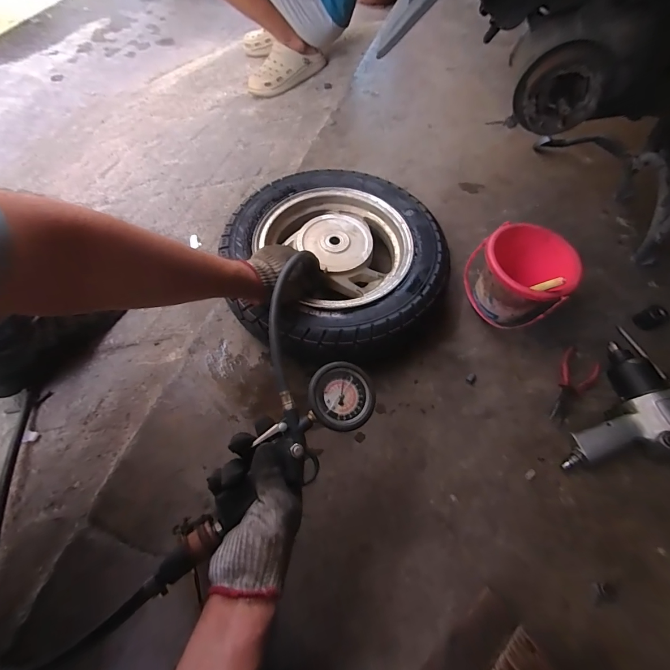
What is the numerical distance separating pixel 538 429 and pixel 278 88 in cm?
120.1

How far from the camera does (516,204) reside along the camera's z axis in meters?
0.80

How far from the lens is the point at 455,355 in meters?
0.62

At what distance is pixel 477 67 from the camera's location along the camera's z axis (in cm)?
111.4

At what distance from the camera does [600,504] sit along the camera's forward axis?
1.709 ft

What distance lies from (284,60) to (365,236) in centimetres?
87.4

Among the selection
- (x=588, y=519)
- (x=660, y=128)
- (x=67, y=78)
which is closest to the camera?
(x=588, y=519)

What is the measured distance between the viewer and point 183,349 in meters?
0.62

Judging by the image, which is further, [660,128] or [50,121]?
[50,121]

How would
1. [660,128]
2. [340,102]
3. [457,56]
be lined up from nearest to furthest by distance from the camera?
[660,128] → [340,102] → [457,56]

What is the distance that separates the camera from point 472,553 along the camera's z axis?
0.47m

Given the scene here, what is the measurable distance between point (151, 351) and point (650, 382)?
0.84 m

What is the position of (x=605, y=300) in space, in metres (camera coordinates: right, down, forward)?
(0.546, -0.069, 0.695)

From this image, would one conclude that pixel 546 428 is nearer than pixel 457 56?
Yes

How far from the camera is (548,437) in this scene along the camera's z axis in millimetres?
558

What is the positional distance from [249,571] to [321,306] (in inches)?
14.25

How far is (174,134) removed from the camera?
1.07m

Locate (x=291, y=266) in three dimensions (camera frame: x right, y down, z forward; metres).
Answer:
(-0.057, -0.089, 0.444)

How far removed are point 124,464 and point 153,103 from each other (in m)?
1.35

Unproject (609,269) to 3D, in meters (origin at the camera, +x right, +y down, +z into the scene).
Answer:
(0.586, -0.140, 0.735)

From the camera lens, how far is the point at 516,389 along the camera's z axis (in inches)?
23.46

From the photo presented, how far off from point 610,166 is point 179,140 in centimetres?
121.2

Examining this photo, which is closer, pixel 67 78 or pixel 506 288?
pixel 506 288
